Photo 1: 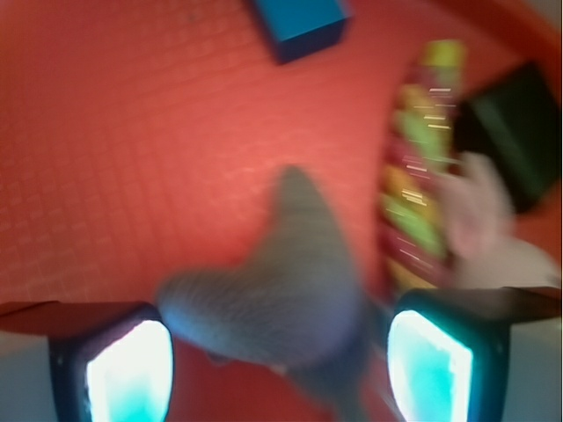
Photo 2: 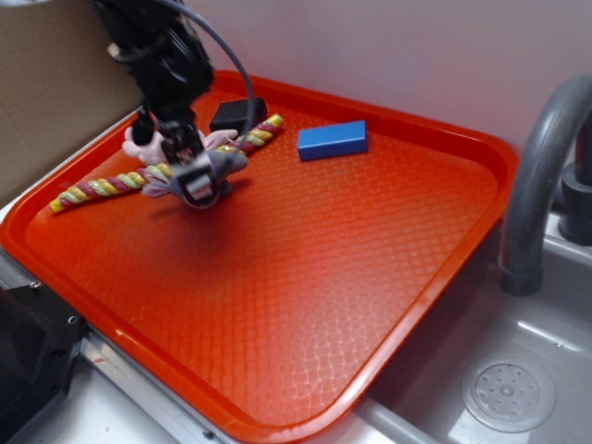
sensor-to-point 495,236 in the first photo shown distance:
9 cm.
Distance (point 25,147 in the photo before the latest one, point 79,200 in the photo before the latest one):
4 cm.
